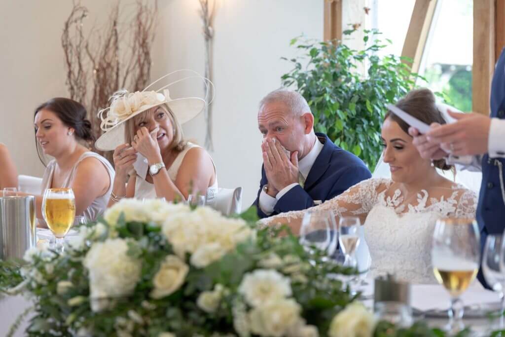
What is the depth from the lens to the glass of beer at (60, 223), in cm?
405.9
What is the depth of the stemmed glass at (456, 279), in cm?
309.8
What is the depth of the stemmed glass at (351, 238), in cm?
349.6
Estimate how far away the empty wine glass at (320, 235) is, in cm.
332.6
